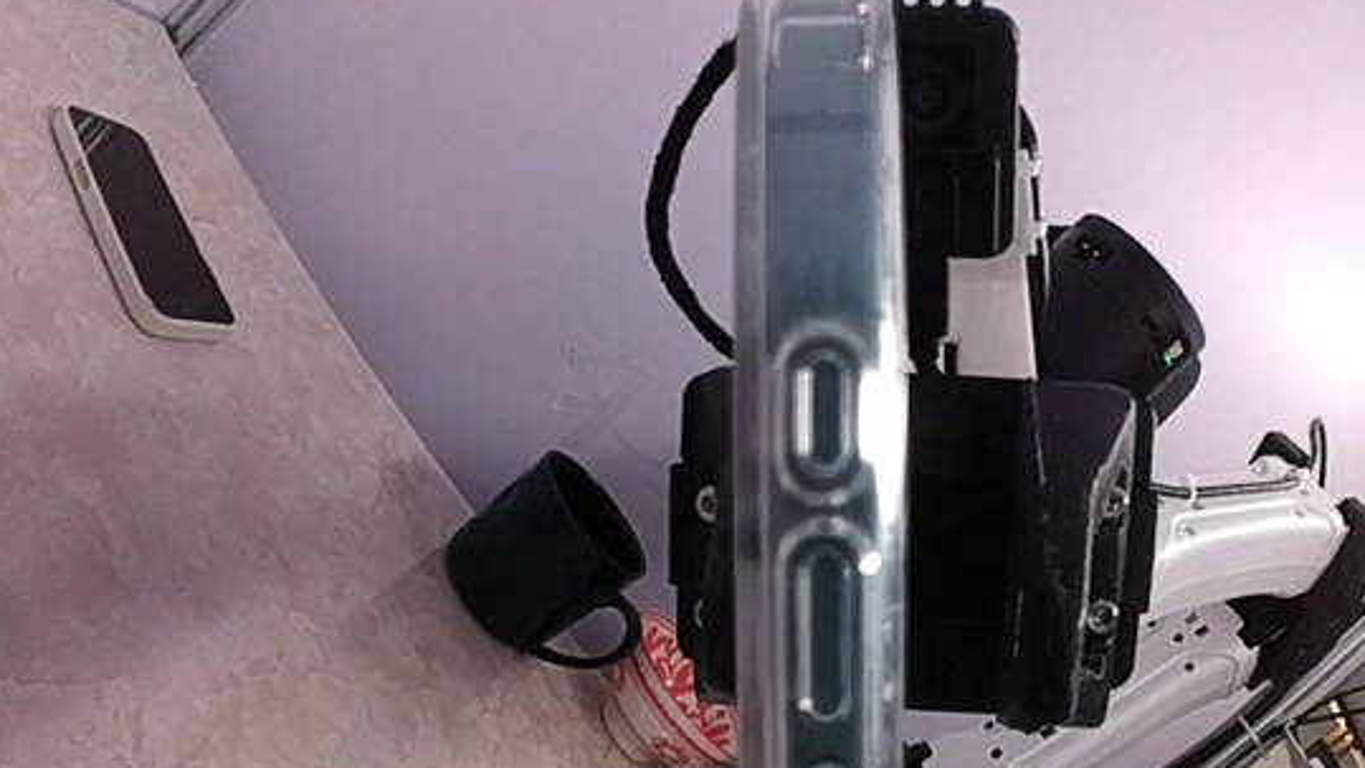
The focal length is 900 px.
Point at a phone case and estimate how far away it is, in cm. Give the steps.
Location: (819, 371)
Endpoints: (735, 517), (902, 517)
Size in the image = 902 - 735 = 167 px
True size ≈ 1.1 cm
Distance = focal length · true size / size in the image = 900 · 1.1 / 167 = 5.9 cm
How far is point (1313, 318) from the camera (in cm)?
65.0
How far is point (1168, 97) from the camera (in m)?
0.62
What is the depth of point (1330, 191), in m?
0.64
